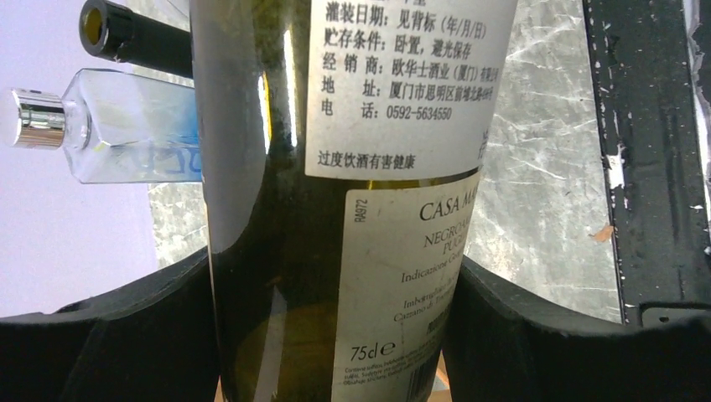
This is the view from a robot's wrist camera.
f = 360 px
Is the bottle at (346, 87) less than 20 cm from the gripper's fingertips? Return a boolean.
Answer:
true
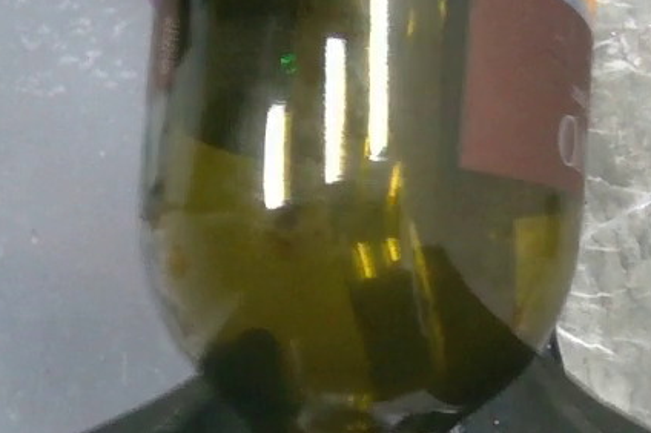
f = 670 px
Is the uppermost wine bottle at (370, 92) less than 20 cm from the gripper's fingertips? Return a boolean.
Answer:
true
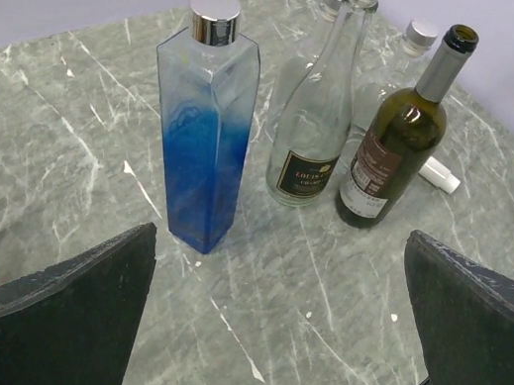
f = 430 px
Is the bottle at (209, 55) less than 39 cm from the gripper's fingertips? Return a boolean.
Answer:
true
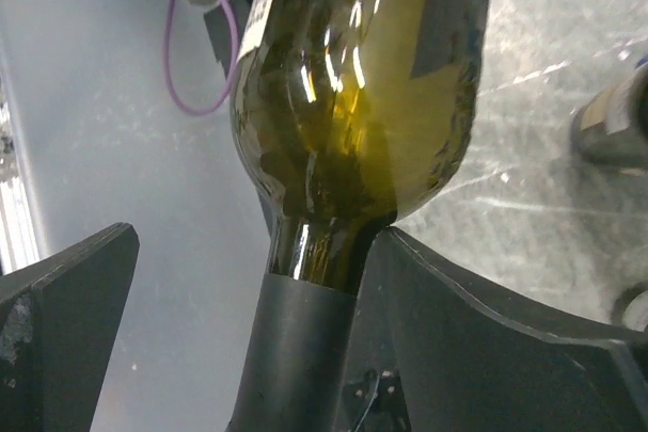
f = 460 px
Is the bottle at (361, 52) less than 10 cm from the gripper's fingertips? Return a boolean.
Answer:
true
